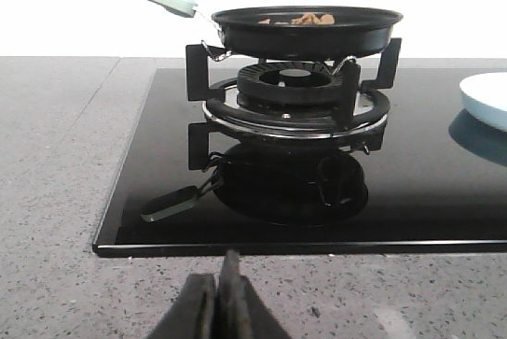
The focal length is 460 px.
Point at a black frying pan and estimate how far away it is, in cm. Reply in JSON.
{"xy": [359, 33], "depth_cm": 34.3}
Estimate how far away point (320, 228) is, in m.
0.261
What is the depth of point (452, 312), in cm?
20.6
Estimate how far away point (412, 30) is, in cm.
69.1
